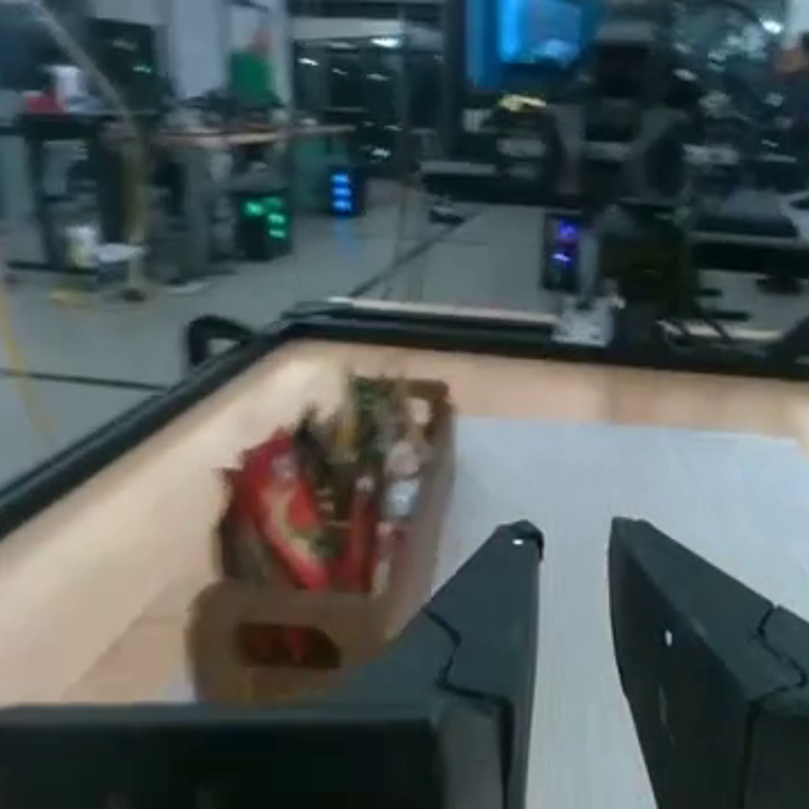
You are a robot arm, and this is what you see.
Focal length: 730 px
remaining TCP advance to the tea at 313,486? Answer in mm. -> About 192 millimeters
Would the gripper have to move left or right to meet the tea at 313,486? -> Left
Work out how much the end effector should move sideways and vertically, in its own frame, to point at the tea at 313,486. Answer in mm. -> 92 millimeters left, then 84 millimeters down
